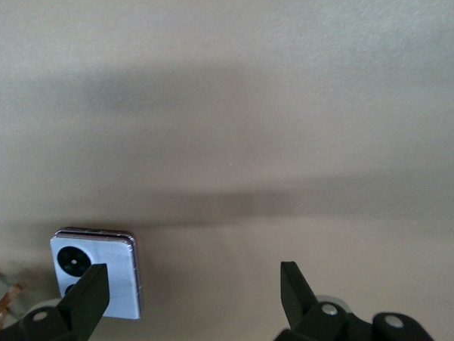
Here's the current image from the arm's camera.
remaining end effector advance to the phone (centimeters): 8
the phone left-right offset relative to the gripper (centimeters): 10 left
